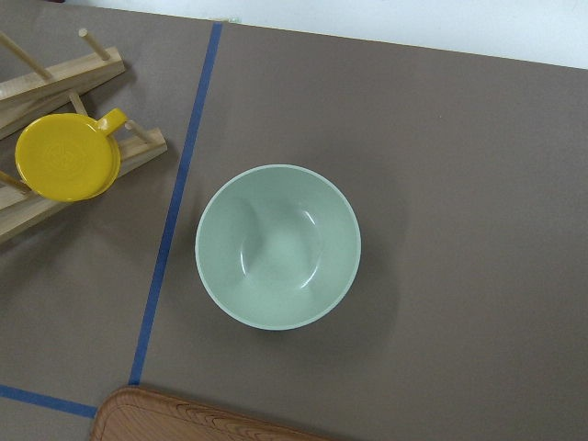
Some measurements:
Width of the pale green bowl please.
Answer: about 0.131 m
In this image, which is closer: the pale green bowl or the yellow cup?
Answer: the yellow cup
